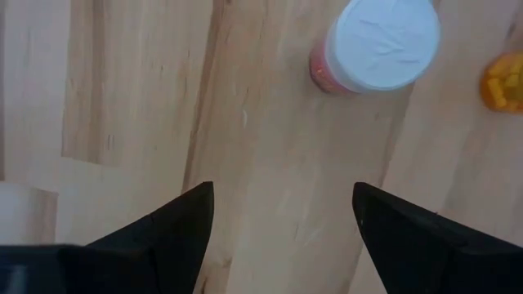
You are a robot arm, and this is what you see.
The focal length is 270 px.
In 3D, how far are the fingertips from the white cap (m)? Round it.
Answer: 0.07 meters.
